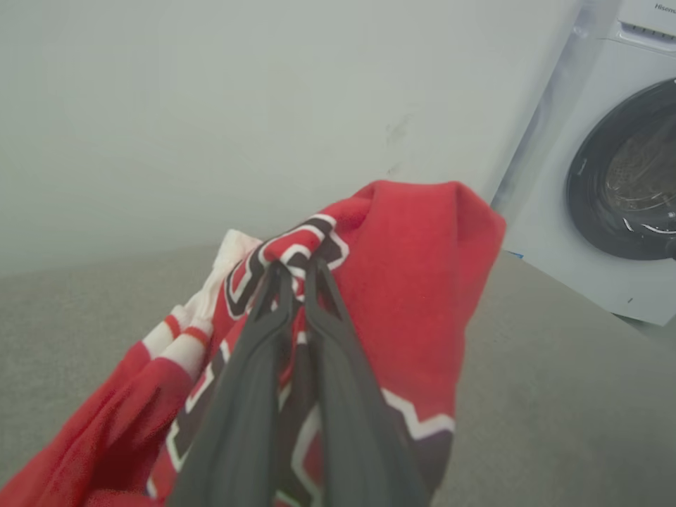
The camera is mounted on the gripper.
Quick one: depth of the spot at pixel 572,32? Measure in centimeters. Roughly 92.4 centimeters.
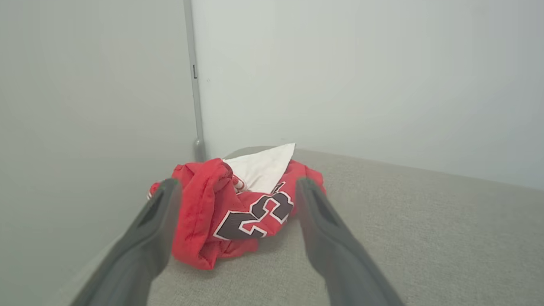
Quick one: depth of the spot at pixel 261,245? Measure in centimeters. Roughly 31.5 centimeters.
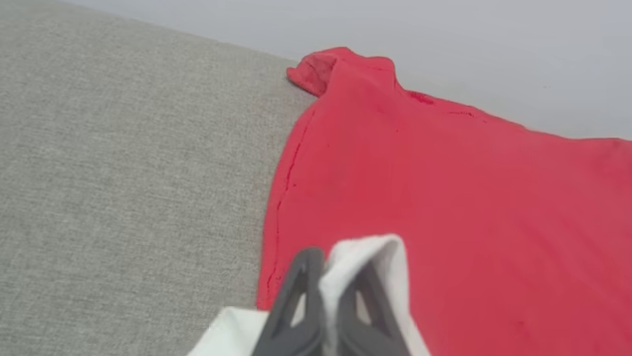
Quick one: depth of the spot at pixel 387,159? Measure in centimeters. Roughly 31.8 centimeters.
